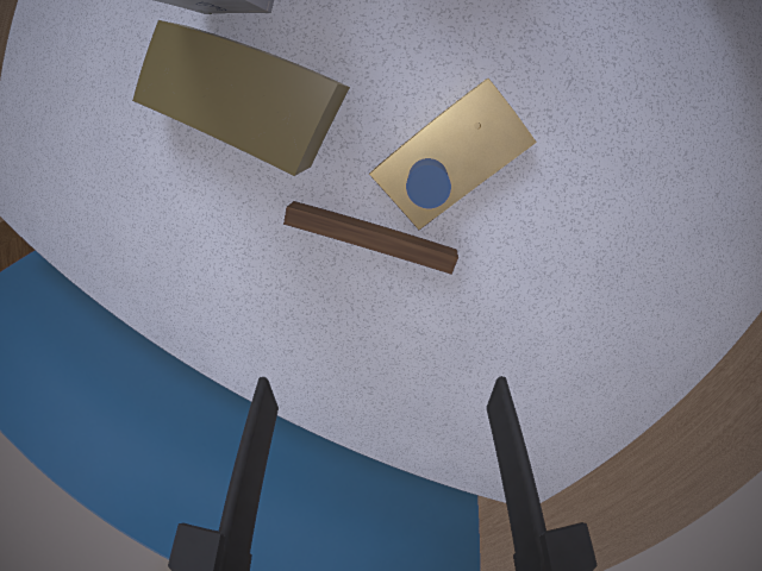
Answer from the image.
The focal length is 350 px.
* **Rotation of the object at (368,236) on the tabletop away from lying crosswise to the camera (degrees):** 15
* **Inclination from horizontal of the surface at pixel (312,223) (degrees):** 0
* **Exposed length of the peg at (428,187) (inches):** 1.1
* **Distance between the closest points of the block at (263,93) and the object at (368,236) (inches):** 1.0
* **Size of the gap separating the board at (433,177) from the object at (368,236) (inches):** 0.3
